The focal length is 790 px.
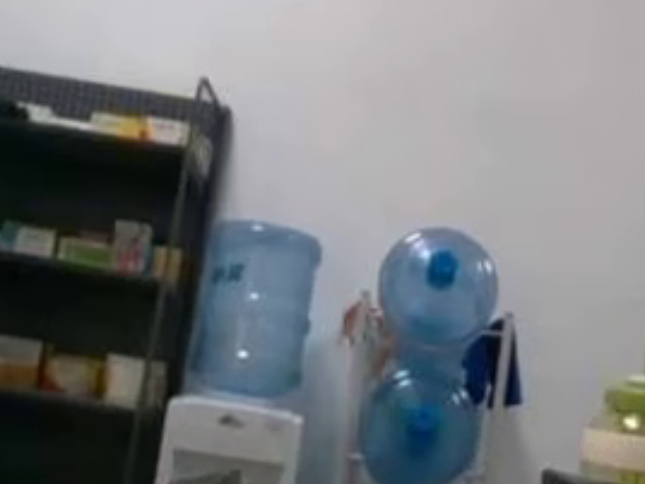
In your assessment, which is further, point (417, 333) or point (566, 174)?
point (566, 174)

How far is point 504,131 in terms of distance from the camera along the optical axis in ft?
7.081

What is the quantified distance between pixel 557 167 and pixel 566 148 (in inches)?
2.36

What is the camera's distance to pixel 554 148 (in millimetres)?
2149

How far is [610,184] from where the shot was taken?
2.132m

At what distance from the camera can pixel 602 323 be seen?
2.083 meters

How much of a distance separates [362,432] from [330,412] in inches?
12.73

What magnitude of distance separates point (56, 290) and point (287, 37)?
92.8 centimetres

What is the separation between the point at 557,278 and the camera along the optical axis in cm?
210.2

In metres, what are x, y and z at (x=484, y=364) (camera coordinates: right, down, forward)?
(0.377, 0.285, 1.796)

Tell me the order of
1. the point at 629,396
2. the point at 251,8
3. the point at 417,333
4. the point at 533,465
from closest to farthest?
the point at 629,396
the point at 417,333
the point at 533,465
the point at 251,8

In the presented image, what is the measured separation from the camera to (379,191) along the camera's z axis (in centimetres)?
214.7

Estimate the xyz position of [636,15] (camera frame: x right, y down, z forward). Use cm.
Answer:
(87.2, -62.4, 219.0)

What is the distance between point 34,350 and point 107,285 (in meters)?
0.245

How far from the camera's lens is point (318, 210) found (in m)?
2.145

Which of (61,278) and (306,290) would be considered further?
(61,278)

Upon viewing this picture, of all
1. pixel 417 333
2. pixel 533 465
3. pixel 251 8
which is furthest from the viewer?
pixel 251 8

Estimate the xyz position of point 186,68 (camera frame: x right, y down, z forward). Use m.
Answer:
(-0.368, -0.468, 2.206)

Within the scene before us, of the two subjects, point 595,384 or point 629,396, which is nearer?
point 629,396

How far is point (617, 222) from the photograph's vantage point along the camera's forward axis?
211.8cm

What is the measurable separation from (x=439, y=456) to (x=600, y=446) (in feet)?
3.327

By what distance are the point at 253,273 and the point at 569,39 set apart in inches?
43.66

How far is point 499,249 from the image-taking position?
211.6cm
